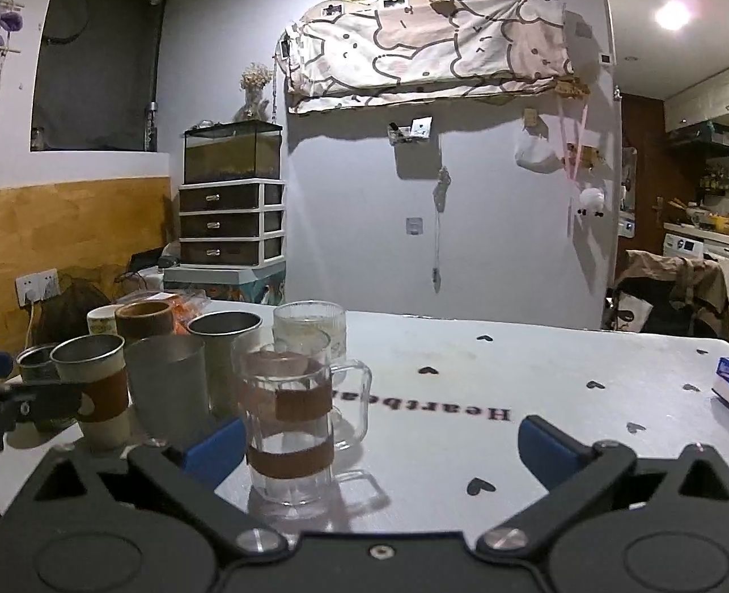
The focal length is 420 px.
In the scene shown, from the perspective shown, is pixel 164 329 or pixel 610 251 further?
pixel 610 251

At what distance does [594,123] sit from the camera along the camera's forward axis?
1112 mm

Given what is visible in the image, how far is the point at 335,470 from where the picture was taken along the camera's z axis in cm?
35.8

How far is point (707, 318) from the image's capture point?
3.488ft

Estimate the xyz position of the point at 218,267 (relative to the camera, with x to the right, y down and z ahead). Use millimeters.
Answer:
(-480, -97, 1328)

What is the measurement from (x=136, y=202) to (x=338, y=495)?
151.3 cm

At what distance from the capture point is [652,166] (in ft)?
8.770

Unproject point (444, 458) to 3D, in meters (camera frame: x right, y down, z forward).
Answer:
(0.074, 0.152, 0.370)

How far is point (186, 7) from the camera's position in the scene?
1.436m

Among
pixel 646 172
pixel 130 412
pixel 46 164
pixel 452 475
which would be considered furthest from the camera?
pixel 646 172

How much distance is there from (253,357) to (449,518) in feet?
0.642

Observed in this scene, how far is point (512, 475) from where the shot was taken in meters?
0.338

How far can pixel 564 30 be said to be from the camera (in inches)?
40.73

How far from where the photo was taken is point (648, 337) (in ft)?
2.162

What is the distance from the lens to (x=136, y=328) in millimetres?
408

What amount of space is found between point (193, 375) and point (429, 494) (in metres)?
0.221

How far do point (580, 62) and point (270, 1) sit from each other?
1.161 metres

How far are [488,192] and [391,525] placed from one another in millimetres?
1180

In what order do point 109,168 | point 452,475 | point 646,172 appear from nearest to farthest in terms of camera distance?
point 452,475 → point 109,168 → point 646,172

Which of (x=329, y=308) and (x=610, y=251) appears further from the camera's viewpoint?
(x=610, y=251)

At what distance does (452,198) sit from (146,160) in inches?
47.44

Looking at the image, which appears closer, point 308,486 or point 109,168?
point 308,486

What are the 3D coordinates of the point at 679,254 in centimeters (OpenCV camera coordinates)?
(216.4, -31.8, 230.7)
